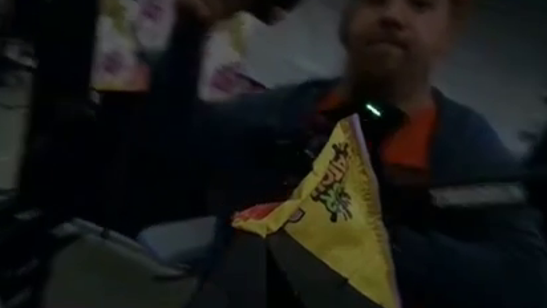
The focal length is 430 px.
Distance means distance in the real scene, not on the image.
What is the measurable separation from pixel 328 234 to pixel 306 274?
37 mm

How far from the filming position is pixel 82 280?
1.835 meters

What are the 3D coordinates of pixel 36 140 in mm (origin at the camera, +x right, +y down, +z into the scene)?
(-308, -19, 527)

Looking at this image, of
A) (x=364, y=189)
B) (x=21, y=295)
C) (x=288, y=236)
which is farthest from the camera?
(x=21, y=295)

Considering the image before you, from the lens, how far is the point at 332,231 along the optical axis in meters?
0.114

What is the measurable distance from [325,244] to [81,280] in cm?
200.7

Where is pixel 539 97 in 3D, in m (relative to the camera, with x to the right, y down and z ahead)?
(1.066, -0.225, 1.865)

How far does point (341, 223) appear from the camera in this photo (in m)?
0.117

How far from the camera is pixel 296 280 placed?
2.92 inches

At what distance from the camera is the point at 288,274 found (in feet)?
0.253

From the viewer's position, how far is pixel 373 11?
1.861ft

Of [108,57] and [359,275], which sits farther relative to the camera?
[108,57]

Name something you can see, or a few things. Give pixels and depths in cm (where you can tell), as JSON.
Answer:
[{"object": "yellow candy packet", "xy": [341, 201], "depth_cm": 11.9}, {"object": "person", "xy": [422, 129]}]

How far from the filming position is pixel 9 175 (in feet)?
8.439

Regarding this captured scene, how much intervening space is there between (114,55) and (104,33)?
0.117 m

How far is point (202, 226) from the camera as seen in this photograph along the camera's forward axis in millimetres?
784

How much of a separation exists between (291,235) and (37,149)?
522mm
